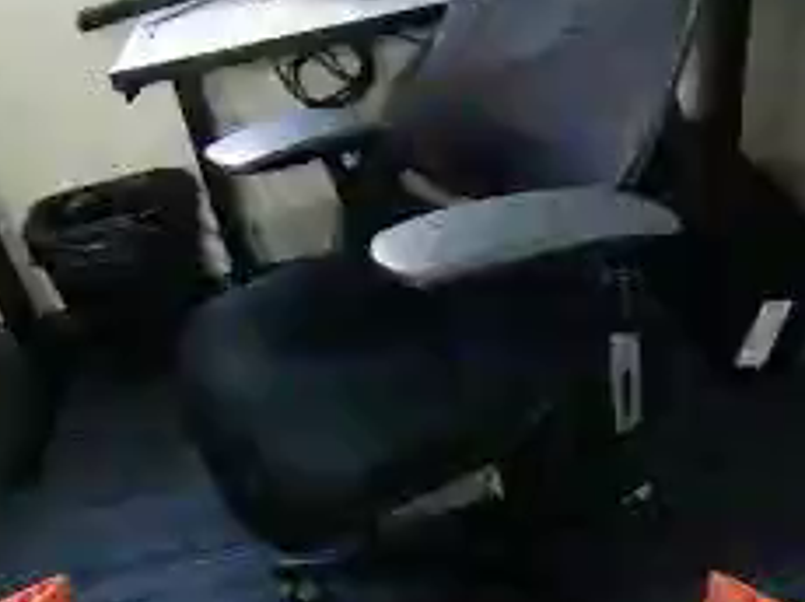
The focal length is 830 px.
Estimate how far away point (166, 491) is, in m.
1.68
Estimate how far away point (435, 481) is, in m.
0.86
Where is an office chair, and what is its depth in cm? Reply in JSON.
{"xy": [530, 134], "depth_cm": 87.0}
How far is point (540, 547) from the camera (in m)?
1.37
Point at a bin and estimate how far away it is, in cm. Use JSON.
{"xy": [120, 253], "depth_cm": 183.8}
